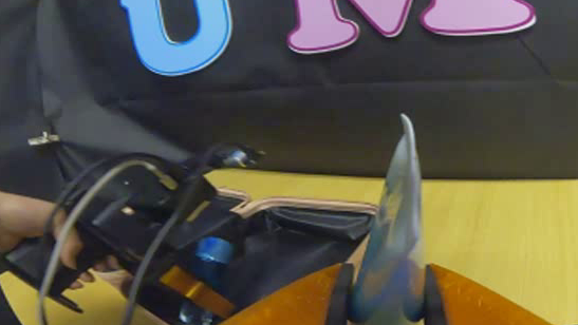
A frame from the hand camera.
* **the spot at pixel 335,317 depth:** 10 centimeters
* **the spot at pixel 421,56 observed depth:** 43 centimeters
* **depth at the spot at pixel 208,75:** 66 centimeters
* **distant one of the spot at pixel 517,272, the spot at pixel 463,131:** The spot at pixel 463,131
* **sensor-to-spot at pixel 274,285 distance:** 39 centimeters
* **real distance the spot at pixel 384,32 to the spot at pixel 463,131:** 21 centimeters
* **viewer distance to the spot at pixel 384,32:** 44 centimeters
